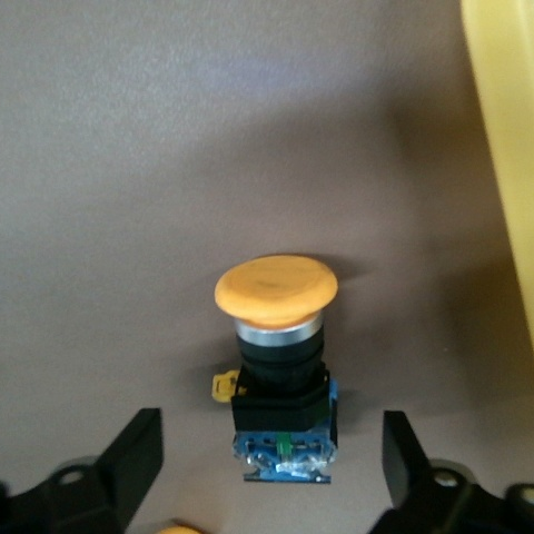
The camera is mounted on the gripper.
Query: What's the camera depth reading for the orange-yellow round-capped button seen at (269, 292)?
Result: Approximately 0.135m.
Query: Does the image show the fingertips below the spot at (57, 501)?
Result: No.
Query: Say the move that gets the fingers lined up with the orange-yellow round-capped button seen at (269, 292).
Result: 0.001m left and 0.055m up, roughly.
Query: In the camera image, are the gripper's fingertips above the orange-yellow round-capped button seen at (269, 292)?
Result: No.
